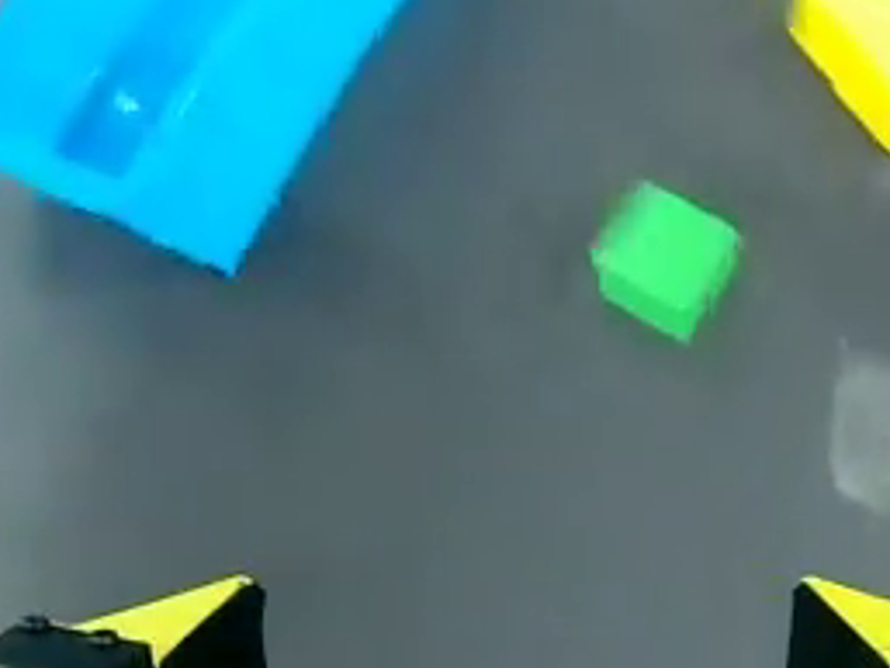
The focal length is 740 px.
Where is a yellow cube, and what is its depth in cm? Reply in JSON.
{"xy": [888, 67], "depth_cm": 20.8}
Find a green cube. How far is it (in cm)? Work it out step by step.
Location: (663, 257)
Opposite edges: (607, 225), (720, 292)
Size in pixels = sqrt((720 - 607)**2 + (292 - 225)**2) = 131 px
Physical size ~ 3.6 cm
Distance = focal length * physical size / size in pixels = 740 * 3.6 / 131 = 20.3 cm
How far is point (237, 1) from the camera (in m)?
0.302
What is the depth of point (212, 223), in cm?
23.0
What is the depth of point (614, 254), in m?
0.201
